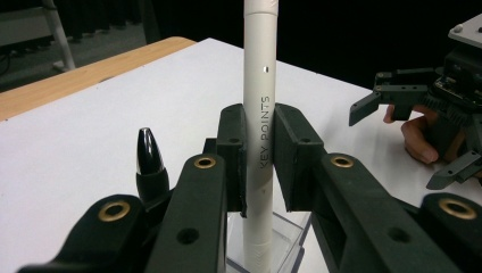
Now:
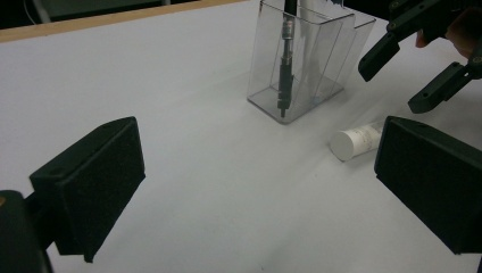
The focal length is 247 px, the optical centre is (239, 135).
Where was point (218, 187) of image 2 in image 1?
out of view
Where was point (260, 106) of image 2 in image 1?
out of view
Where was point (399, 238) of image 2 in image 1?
out of view
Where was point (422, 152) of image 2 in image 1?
on the gripper
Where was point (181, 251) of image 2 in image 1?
out of view
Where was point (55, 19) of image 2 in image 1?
out of view
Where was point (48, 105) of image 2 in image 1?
out of view
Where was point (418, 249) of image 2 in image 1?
out of view
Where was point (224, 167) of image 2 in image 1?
out of view
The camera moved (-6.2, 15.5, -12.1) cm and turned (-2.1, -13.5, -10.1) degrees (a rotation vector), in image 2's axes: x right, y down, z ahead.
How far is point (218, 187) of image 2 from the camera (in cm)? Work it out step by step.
Match in image 1: out of view, so can't triangulate
Depth ≈ 19.1 cm
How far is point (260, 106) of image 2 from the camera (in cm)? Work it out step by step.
Match in image 1: out of view, so can't triangulate
Depth ≈ 26.7 cm
